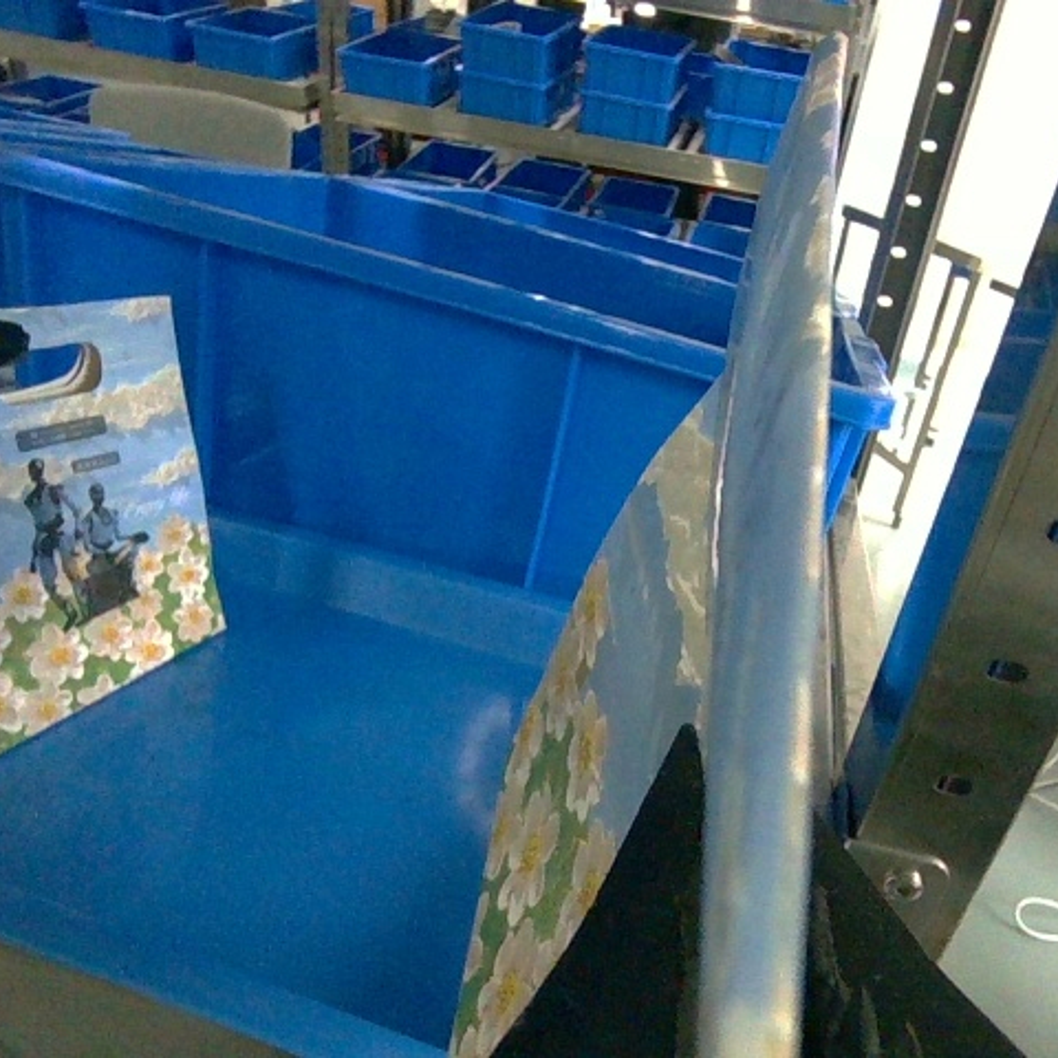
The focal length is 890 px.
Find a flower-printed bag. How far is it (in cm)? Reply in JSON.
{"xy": [65, 583], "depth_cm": 34.2}
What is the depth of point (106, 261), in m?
0.439
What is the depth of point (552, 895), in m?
0.157
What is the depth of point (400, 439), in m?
0.446
